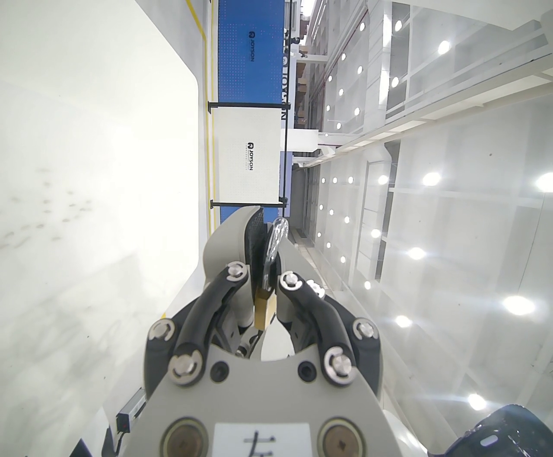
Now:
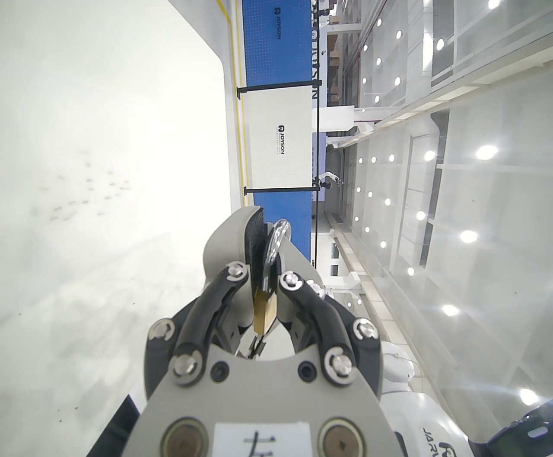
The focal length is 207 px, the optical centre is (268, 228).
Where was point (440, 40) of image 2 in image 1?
[395, 78]
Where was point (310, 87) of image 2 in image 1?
[279, 109]
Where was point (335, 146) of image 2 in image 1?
[300, 165]
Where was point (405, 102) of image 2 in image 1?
[362, 131]
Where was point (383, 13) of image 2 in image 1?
[347, 49]
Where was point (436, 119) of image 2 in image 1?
[388, 148]
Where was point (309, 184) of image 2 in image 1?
[276, 200]
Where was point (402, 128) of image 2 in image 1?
[360, 154]
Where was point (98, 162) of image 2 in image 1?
[59, 181]
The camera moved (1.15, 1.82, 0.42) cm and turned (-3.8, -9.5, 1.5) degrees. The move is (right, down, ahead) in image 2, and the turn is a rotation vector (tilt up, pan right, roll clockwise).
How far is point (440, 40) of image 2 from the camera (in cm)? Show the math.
Match in image 1: (395, 78)
Lens distortion: too large to triangulate
Estimated depth ≈ 369.8 cm
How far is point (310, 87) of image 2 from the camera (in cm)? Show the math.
Match in image 1: (279, 109)
Lens distortion: small
Without the rotation = (279, 109) rotated by (3.8, 9.5, -1.5) degrees = (312, 86)
Shift in x = 312 - 310 = 2 px, too small to triangulate
Estimated depth ≈ 277.0 cm
